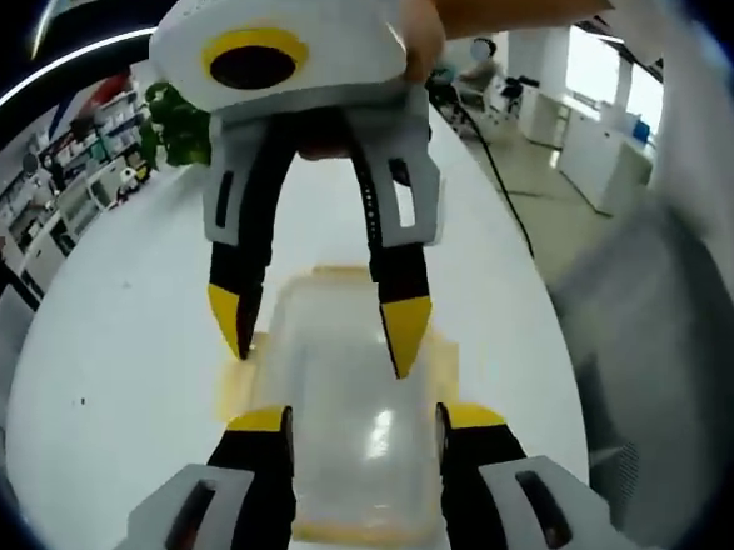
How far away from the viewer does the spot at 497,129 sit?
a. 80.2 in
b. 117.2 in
b.
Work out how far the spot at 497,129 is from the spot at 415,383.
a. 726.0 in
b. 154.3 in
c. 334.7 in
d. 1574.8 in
b.
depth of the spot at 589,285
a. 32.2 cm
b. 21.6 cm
b.
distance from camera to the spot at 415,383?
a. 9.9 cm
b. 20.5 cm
b.
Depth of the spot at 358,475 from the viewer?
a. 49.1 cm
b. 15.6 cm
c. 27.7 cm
b.
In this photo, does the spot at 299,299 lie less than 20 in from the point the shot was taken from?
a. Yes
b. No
a.
